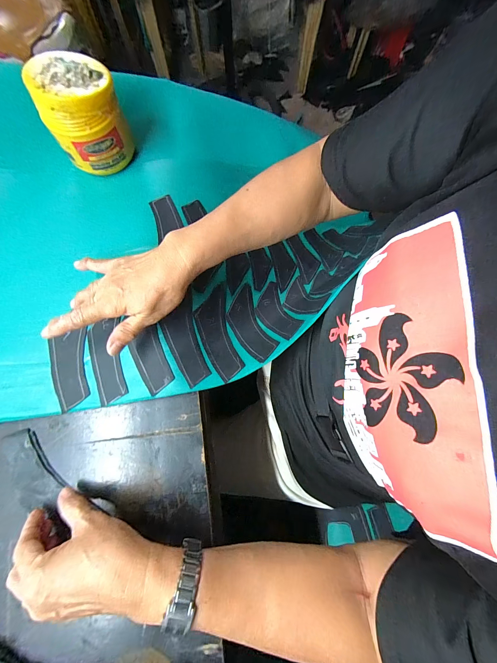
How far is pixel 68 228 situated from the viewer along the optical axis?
372 mm

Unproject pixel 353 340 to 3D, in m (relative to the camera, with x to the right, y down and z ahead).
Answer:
(0.095, 0.008, 0.240)

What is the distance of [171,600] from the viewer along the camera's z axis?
20.9cm

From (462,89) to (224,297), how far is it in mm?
286

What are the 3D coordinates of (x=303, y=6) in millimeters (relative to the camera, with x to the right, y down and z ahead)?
(227, -1330, 1088)

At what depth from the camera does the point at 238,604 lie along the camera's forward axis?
0.217 meters

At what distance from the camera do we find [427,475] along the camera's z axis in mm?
176

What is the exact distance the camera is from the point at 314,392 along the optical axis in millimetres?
316

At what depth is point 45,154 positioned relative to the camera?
1.275 ft

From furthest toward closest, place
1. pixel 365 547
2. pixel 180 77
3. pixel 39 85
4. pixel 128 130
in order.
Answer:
pixel 180 77
pixel 128 130
pixel 39 85
pixel 365 547

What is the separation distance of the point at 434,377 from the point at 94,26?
7.837 feet

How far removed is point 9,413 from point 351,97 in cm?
171.9

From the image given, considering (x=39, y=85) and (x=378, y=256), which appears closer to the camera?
(x=378, y=256)

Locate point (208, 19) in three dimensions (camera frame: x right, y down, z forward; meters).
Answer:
(-0.164, -1.282, 1.094)

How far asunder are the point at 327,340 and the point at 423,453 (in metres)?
0.137

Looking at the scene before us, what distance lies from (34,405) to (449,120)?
1.494 ft

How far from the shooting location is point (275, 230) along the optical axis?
1.008 feet

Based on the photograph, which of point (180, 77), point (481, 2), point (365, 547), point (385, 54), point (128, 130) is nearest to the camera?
point (365, 547)

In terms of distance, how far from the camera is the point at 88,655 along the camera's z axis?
25.7 centimetres

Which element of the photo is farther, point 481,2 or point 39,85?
point 481,2

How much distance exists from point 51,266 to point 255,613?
0.442 metres

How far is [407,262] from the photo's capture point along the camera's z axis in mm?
200

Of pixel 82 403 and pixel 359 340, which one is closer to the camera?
pixel 359 340
